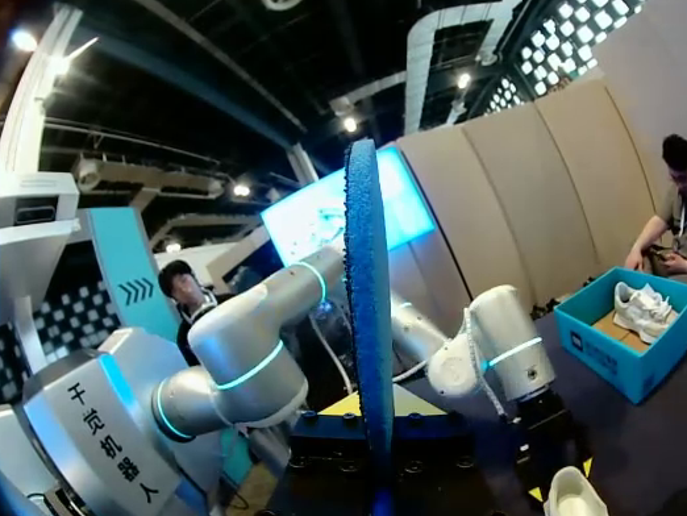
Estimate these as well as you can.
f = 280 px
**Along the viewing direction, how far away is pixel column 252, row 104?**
It's 4.24 metres away.

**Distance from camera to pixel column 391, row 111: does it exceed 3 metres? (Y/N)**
Y

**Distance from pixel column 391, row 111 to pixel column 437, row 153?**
I'd say 4.73 metres.

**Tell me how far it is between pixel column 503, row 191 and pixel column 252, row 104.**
Approximately 4.34 metres.

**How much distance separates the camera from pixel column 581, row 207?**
Roughly 1.79 metres from the viewpoint.

